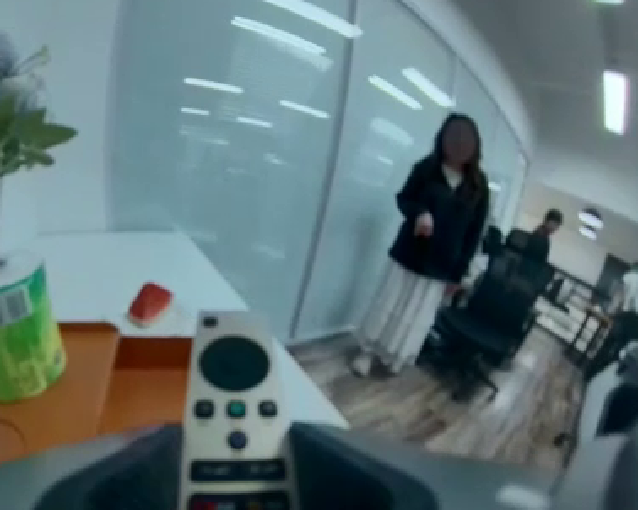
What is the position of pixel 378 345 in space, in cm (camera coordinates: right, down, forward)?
(41.4, 57.7, 166.9)

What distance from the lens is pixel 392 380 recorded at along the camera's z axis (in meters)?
1.593

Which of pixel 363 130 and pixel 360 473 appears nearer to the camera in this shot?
pixel 360 473

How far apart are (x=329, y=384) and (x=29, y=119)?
159.7 cm

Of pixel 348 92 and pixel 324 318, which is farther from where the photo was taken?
pixel 324 318

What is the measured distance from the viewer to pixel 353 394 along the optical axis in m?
1.375

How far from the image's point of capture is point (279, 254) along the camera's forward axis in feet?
4.530

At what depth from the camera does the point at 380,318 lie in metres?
1.654

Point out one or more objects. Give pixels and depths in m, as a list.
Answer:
- slim silver remote control (237, 458): 0.074 m
- orange container (29, 409): 0.085 m

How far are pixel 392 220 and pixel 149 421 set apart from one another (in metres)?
1.891

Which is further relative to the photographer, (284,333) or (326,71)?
(284,333)

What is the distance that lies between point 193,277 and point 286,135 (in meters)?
0.905

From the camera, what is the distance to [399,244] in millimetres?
1634

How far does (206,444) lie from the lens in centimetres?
7.3

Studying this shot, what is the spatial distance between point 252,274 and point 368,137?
1042mm

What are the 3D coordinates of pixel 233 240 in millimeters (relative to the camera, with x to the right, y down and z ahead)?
(-399, -77, 1180)

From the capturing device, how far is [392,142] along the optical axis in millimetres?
1664

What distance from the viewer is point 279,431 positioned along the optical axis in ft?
0.282
